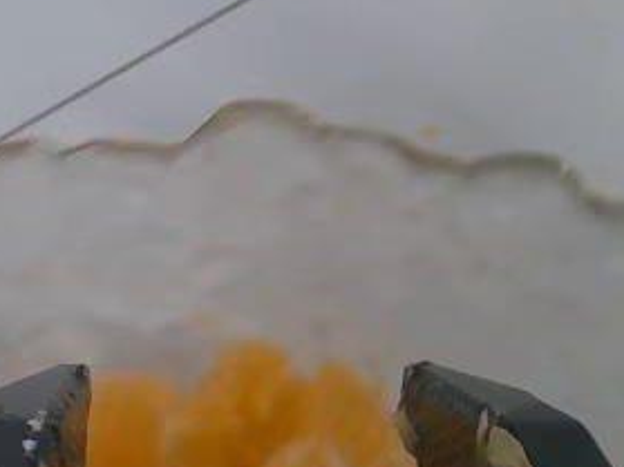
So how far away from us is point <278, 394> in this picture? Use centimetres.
About 14.2 cm.
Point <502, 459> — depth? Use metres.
Roughly 0.079 m from the viewpoint.
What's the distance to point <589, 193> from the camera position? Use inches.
Roughly 7.7 in from the viewpoint.
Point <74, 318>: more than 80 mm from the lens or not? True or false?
True.
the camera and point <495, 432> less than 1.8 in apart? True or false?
False.
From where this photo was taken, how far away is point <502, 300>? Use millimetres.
Roughly 180 mm from the viewpoint.
